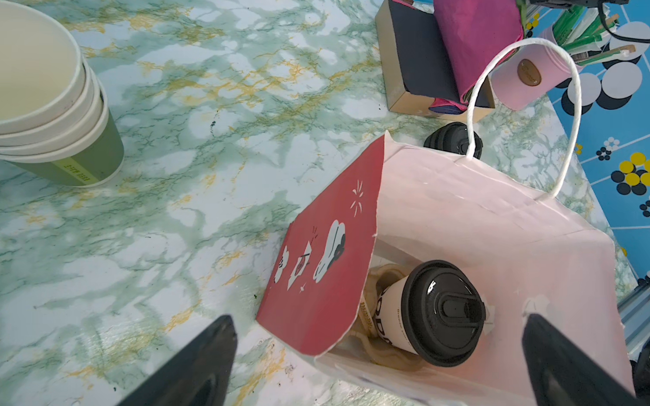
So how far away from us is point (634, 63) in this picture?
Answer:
Approximately 51.1 cm.
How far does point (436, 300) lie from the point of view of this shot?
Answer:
Somewhere near 27.4 cm.
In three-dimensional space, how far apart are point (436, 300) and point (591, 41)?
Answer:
Straight line: 50.8 cm.
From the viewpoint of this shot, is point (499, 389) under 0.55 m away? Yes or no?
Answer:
Yes
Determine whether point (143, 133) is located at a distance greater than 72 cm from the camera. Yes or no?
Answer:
No
